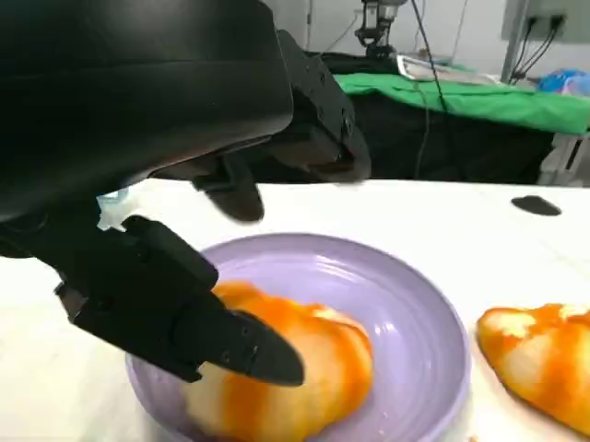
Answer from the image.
range to the green-covered table at (479, 97): 29 inches
